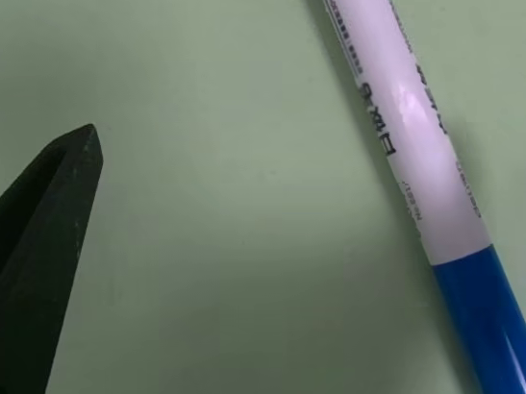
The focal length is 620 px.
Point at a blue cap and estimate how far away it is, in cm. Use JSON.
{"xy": [493, 333], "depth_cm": 14.2}
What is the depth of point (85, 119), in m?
0.17
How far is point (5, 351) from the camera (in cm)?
7.8
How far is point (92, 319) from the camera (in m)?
0.16
